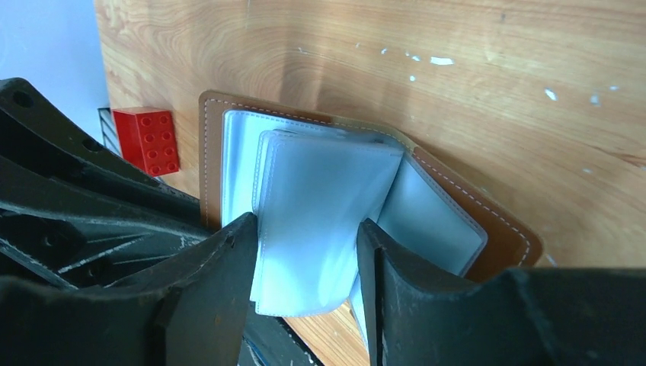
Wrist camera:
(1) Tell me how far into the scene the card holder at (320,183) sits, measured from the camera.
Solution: 133 millimeters.
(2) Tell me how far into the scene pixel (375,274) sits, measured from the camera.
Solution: 94 millimeters.
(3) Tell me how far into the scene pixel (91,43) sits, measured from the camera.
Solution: 506 millimeters.
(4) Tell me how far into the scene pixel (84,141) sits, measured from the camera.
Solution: 165 millimeters.
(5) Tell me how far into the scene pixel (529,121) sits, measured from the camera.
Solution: 105 millimeters.
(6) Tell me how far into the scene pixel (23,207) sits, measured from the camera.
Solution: 134 millimeters.
